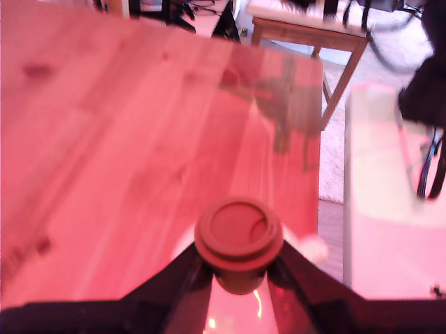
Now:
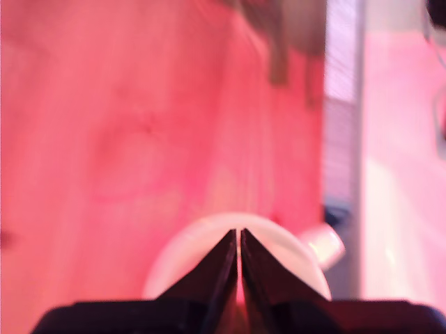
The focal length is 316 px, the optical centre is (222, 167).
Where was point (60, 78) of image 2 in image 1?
[118, 137]
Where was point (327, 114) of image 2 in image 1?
[322, 176]
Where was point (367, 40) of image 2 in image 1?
[353, 128]
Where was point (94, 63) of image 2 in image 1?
[144, 130]
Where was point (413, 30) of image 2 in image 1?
[390, 123]
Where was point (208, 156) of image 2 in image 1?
[224, 198]
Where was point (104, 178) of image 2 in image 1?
[139, 208]
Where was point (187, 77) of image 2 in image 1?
[211, 143]
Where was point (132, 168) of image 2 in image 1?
[162, 202]
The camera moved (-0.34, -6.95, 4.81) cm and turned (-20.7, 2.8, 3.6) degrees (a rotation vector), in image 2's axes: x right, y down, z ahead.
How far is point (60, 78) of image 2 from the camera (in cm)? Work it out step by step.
Same point in image 1: (118, 137)
Lens distortion: small
Corrected for the turn = (118, 137) rotated by (20.7, -2.8, -3.6) degrees = (83, 19)
Disparity in y = 19 - 78 = -59 px
Pixels from centre = 19 - 167 = -148 px
Depth = (focal length * move down - pixels from centre * move ahead) / disparity = (316 * (-6.95) - (-148) * 4.81) / (-59) = (-2196.2 - (-711.88)) / (-59) = -1484.32 / (-59) = 25.2 cm
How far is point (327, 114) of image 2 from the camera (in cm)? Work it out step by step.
Same point in image 1: (322, 176)
Lens distortion: small
Corrected for the turn = (322, 176) rotated by (20.7, -2.8, -3.6) degrees = (307, 52)
Disparity in y = 52 - 114 = -62 px
Pixels from centre = 52 - 167 = -115 px
Depth = (focal length * move down - pixels from centre * move ahead) / disparity = (316 * (-6.95) - (-115) * 4.81) / (-62) = (-2196.2 - (-553.15)) / (-62) = -1643.05 / (-62) = 26.5 cm
